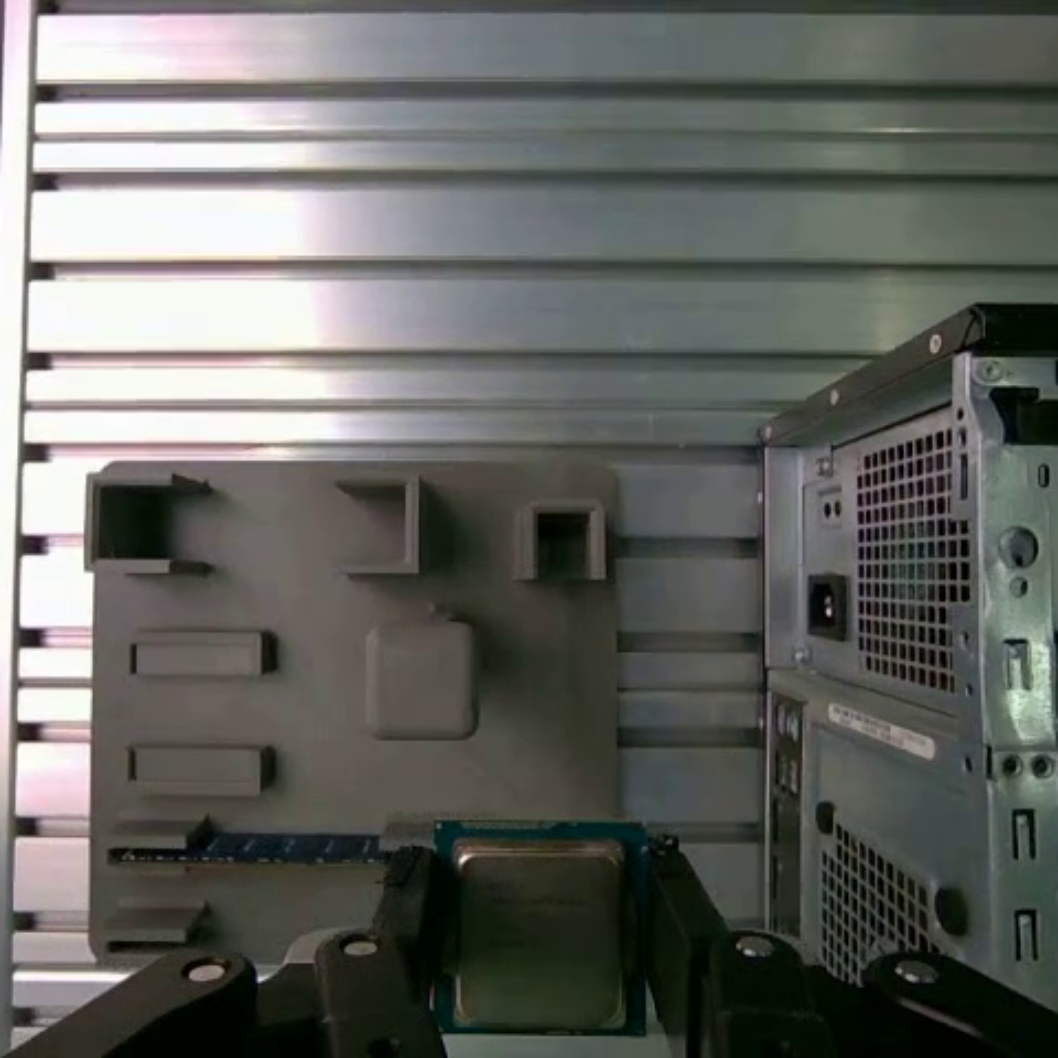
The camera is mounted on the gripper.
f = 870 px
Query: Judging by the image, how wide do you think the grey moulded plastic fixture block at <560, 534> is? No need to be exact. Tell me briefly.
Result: Close to 3 cm.
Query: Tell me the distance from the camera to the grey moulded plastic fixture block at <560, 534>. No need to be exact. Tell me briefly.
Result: It's about 35 cm away.
